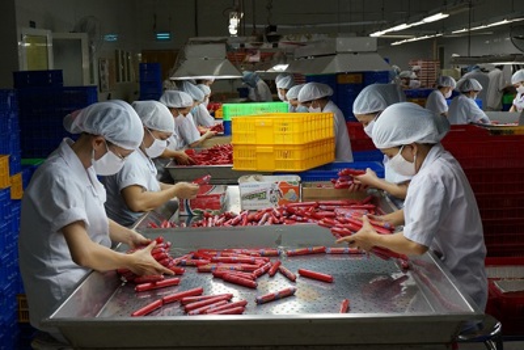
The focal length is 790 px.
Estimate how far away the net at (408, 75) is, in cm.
1080.0
